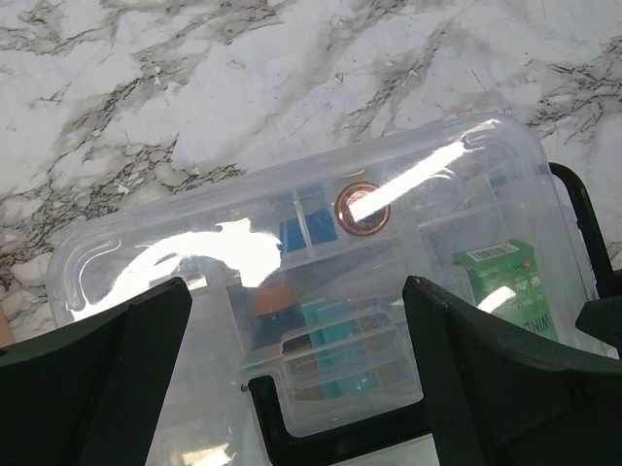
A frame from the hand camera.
How far is the point at (266, 183) from where the picture was taken?
6.1 inches
Is the point at (269, 402) or the point at (467, 73) the nearer one?
The point at (269, 402)
Report the depth value at the point at (519, 368).
2.7 inches
How far would I have to move to get from the point at (440, 17) to the point at (467, 73) in a straight line?
1.9 inches
So how far is the point at (46, 388) from the point at (266, 183)?
4.1 inches
